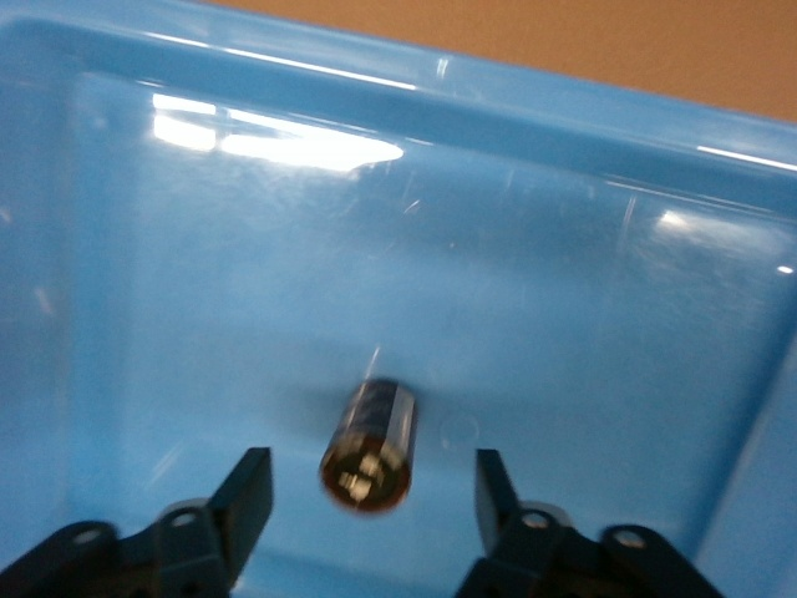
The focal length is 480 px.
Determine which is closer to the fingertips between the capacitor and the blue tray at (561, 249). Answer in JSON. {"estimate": "capacitor"}
